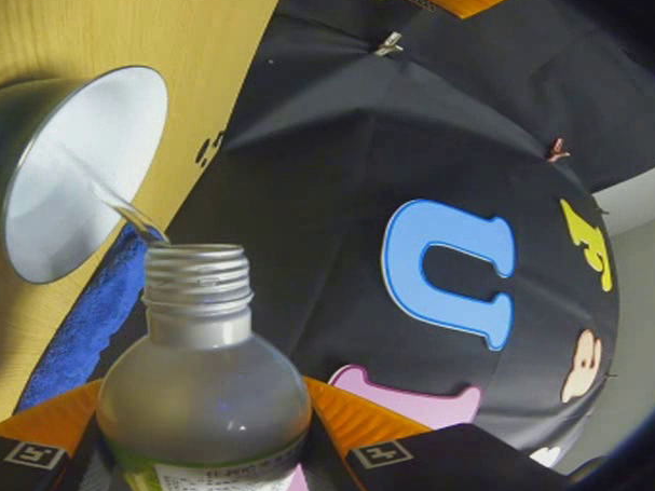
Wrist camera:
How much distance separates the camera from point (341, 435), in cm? 9.3
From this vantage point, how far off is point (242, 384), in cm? 8.6
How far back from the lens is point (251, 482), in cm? 8.1
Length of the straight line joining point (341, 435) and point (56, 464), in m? 0.080
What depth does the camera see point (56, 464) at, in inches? 1.9
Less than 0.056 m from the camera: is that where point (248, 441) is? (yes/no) no
